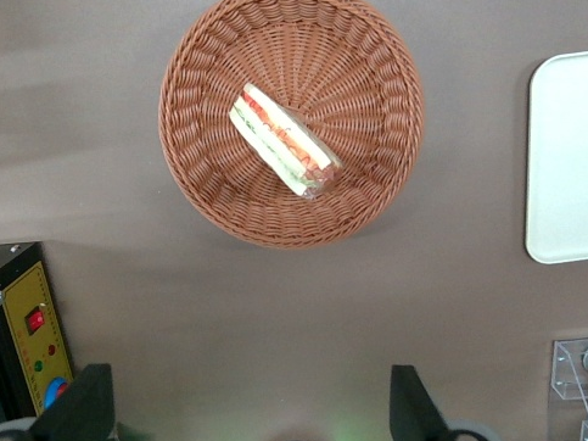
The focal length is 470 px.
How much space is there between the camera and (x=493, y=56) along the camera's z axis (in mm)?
555

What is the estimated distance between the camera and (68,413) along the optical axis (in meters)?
0.119

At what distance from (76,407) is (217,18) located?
44.7 centimetres

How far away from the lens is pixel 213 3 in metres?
0.535

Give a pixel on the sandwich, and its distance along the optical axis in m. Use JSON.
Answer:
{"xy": [284, 140], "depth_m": 0.485}

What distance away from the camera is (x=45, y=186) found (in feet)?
1.973

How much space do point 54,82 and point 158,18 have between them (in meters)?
0.149

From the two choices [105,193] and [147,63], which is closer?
[147,63]

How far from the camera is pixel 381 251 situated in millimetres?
632

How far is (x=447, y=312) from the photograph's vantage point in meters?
0.663

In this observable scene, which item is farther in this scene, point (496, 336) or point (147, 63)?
point (496, 336)

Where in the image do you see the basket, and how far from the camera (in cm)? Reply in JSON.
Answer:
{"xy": [367, 43], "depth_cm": 51.7}

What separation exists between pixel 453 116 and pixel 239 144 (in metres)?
0.263

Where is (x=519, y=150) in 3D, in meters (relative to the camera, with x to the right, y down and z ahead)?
(0.282, -0.088, 0.590)

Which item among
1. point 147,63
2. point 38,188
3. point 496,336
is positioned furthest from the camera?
point 496,336

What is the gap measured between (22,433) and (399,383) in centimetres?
9.7

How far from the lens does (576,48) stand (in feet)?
1.812

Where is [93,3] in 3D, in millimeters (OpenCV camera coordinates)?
(-229, -248, 534)

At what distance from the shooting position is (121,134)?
581mm
